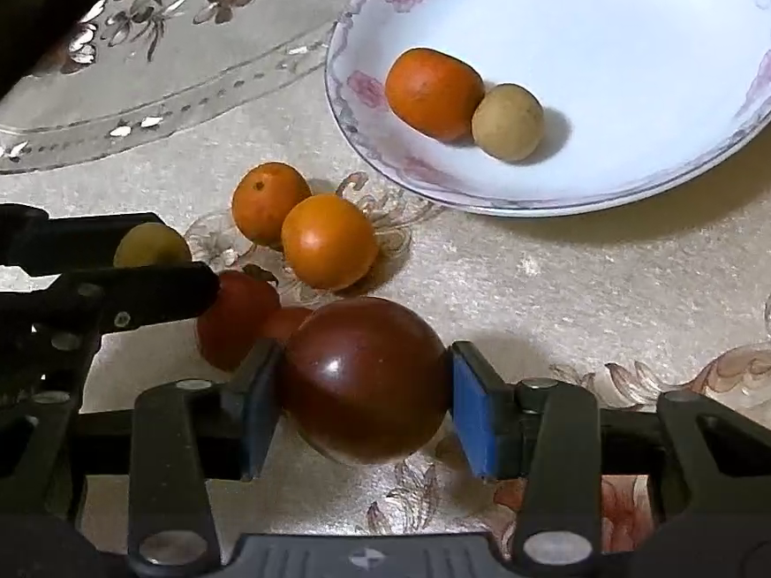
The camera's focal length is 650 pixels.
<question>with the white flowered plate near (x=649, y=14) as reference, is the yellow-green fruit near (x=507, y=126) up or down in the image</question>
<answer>Down</answer>
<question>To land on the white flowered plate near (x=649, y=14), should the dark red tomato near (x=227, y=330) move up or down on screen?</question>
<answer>Up</answer>
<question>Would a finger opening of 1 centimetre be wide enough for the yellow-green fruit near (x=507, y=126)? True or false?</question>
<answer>False</answer>
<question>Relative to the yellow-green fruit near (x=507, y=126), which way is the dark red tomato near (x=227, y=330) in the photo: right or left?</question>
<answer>Left</answer>
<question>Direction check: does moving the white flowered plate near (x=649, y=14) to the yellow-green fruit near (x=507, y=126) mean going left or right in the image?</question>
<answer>Left</answer>
